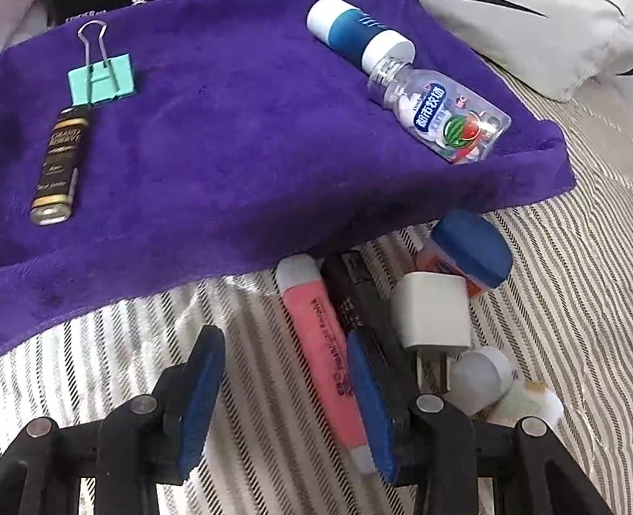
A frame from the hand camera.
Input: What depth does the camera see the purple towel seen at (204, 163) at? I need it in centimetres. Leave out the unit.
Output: 16.6
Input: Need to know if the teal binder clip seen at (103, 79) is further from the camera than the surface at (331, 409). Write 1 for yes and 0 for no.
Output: 1
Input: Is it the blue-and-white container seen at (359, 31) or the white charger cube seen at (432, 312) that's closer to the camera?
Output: white charger cube
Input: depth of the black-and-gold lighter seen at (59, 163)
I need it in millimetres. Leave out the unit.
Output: 144
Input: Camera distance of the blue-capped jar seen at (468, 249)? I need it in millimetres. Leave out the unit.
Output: 129
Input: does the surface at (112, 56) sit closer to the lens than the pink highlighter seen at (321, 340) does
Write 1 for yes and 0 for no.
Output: 0
